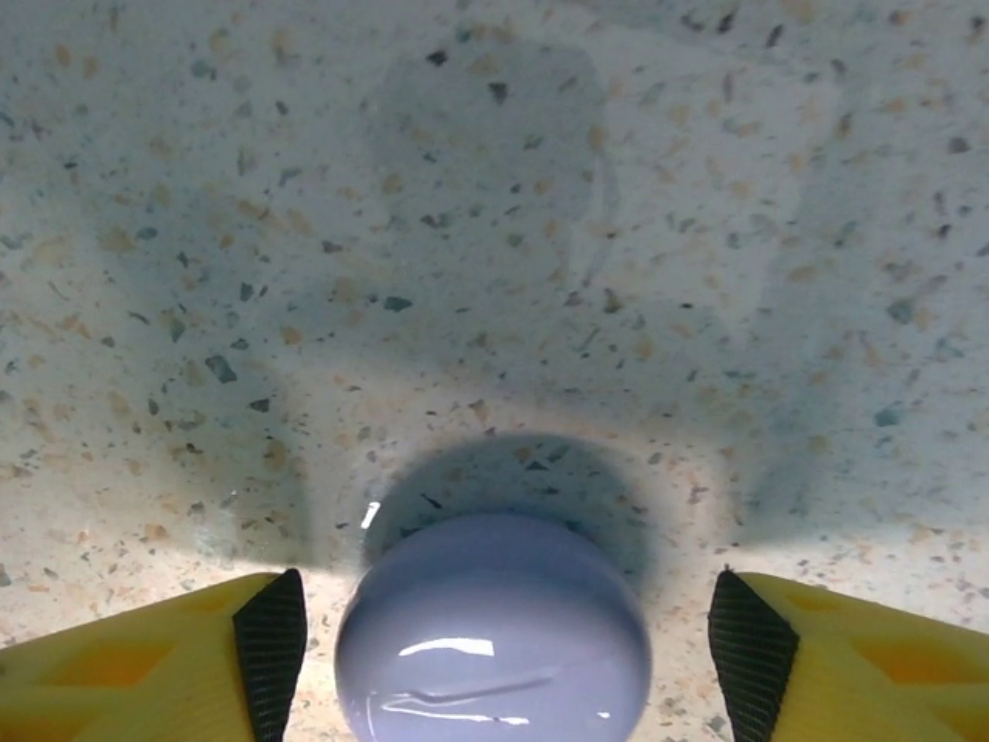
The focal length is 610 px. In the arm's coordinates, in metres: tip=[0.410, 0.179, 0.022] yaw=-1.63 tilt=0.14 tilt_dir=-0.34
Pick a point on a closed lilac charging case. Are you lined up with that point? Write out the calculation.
Closed lilac charging case: at (490, 626)
Where the gripper would land: (505, 602)
Error right in the picture ≈ -0.002 m
Error up in the picture ≈ 0.005 m (as if seen from straight overhead; perspective puts the point's pixel below the landing spot)
Picture right, in the arm's axes = (cos(yaw), sin(yaw)) = (cos(-1.63), sin(-1.63)) = (-0.059, -0.998)
Picture up, in the arm's axes = (-sin(yaw), cos(yaw)) = (0.998, -0.059)
Move = error right × picture right + error up × picture up = -0.002 × (-0.059, -0.998) + 0.005 × (0.998, -0.059) = (0.005, 0.002) m
Goal = tip + move = (0.410, 0.179) + (0.005, 0.002) = (0.415, 0.181) m
Length of the move = √(0.005² + 0.002²) = 0.005 m
Lined up (within 0.02 m)? 0.005 < 0.02, so yes
